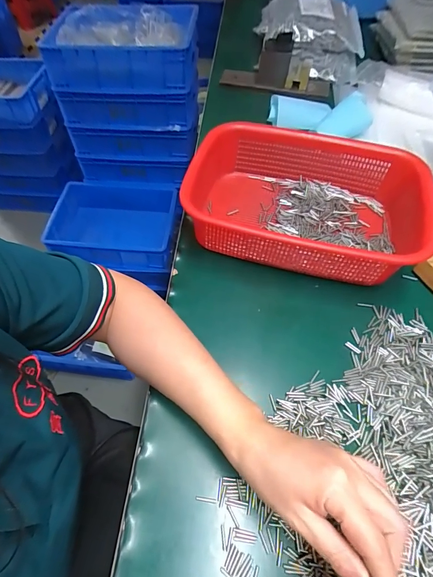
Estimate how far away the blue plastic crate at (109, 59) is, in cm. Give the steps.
Edge pixels: (38, 46), (197, 47)
True size ≈ 46.2 cm
Size in pixels = sqrt((197 - 38)^2 + (47 - 46)^2) = 159 px
Focal length ≈ 330 px
Distance = focal length * true size / size in pixels = 330 * 46.2 / 159 = 95.9 cm
